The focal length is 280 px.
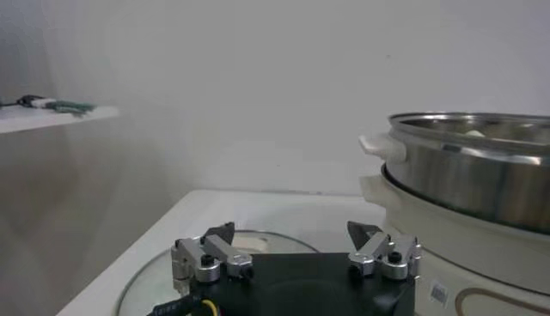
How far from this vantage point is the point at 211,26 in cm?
61.2

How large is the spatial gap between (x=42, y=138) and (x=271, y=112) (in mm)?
592

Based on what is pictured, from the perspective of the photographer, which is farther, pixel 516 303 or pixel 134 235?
pixel 134 235

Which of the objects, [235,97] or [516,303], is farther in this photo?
[235,97]

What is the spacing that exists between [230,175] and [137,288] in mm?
371

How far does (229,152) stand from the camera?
68.9cm

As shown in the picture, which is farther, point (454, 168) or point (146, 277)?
point (146, 277)

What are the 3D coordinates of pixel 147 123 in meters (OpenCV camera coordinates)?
(-0.317, -0.091, 0.684)

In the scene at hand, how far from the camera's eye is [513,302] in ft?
0.805

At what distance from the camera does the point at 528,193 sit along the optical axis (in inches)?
8.77

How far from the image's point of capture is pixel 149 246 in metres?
0.468

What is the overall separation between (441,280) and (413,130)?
158 mm

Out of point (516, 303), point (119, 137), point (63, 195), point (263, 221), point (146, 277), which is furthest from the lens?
point (63, 195)

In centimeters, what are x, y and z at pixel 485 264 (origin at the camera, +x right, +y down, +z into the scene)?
(19.1, 9.5, 25.6)

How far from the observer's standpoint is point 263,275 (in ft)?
0.519

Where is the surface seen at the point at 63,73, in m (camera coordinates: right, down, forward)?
(-0.511, -0.208, 0.664)

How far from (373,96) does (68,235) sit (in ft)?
2.939

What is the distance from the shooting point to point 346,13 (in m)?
0.584

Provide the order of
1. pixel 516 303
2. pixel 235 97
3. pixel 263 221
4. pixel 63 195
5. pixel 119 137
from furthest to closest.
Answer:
pixel 63 195, pixel 119 137, pixel 235 97, pixel 263 221, pixel 516 303

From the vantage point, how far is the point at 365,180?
1.278 ft

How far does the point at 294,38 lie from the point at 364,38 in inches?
5.87

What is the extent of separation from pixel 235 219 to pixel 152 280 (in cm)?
20.7

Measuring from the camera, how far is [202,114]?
668 mm
